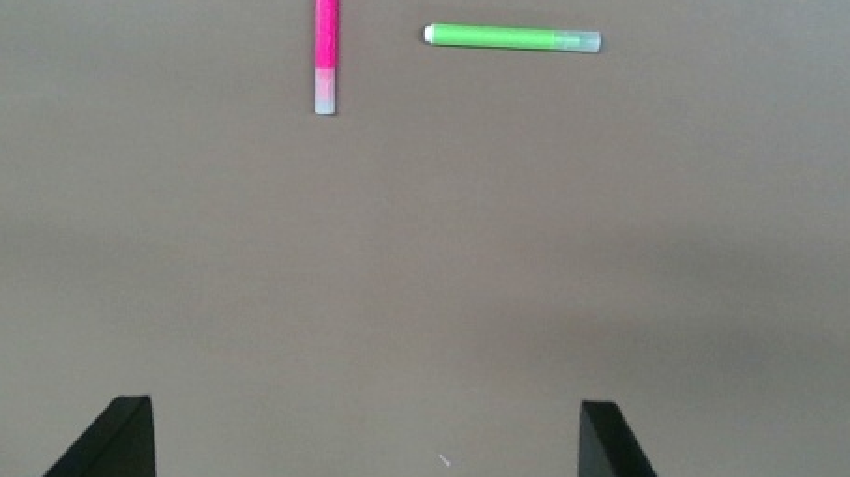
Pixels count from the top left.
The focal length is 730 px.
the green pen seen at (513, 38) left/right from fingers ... right: 84 millimetres
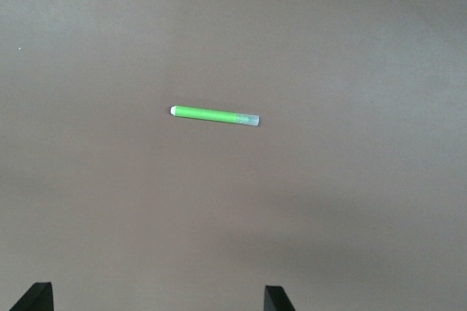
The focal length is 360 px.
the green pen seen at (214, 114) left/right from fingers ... right: 56 millimetres
